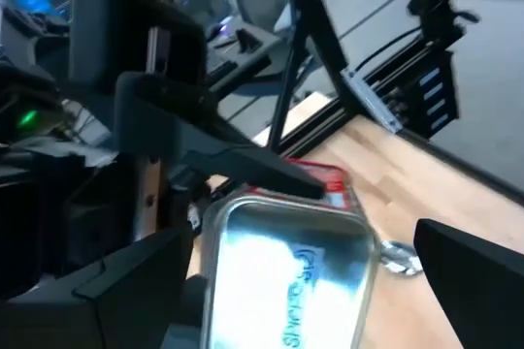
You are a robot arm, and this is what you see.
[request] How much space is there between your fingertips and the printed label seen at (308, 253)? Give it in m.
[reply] 0.016
